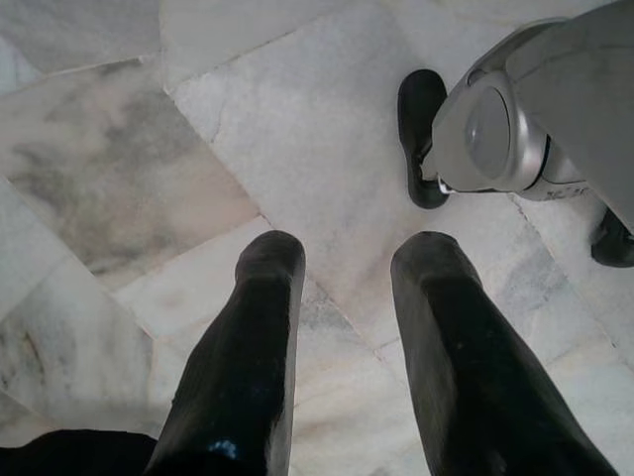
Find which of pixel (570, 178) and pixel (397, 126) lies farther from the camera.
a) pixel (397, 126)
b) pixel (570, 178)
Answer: a
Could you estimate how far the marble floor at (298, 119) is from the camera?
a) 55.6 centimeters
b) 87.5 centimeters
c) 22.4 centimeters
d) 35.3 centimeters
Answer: a
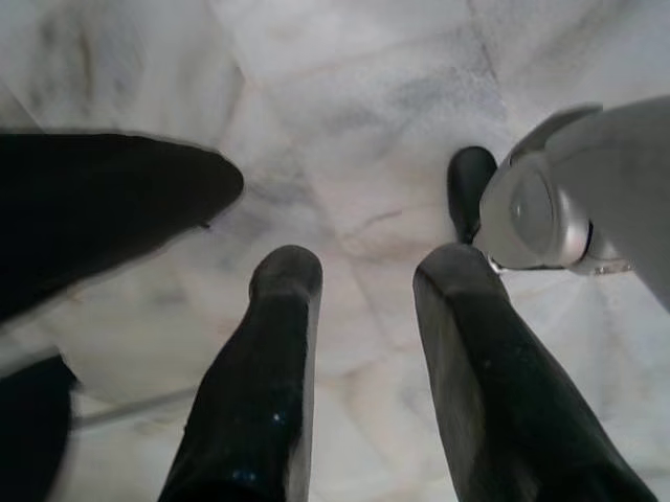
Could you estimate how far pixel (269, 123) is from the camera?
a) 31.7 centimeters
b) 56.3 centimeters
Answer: b
